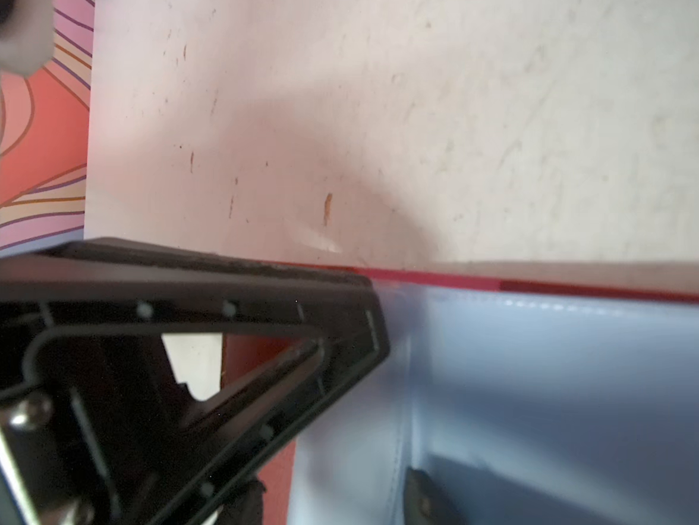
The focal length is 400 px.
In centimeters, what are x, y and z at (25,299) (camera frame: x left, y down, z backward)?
(5.4, 0.6, -6.3)

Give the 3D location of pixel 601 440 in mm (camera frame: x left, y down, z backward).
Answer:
(-42, 28, -70)

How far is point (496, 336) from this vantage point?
0.08 metres

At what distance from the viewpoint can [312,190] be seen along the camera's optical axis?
134 mm

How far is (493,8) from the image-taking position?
8.8 cm

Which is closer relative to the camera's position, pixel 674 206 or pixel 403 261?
pixel 674 206

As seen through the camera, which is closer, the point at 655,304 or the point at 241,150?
the point at 655,304

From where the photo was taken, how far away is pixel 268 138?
6.14 inches

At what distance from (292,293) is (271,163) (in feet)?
0.28

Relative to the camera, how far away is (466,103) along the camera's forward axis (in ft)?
0.30

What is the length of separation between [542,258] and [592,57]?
0.114 feet

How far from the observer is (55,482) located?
2.71 inches

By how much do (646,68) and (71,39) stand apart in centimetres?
59.9

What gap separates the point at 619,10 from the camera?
0.07 metres

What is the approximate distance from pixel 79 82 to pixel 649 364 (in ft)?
1.99

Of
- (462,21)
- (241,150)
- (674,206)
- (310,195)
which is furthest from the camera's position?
(241,150)

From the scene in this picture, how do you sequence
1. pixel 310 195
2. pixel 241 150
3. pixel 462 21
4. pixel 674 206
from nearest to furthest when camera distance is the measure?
pixel 674 206 → pixel 462 21 → pixel 310 195 → pixel 241 150

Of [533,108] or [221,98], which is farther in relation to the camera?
[221,98]

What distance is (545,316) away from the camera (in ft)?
0.25

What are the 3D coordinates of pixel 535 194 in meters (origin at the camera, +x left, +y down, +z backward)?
(-0.037, -0.013, -0.082)

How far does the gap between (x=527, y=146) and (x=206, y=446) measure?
0.292 feet

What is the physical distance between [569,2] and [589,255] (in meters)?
0.04

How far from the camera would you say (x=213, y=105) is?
19.5cm
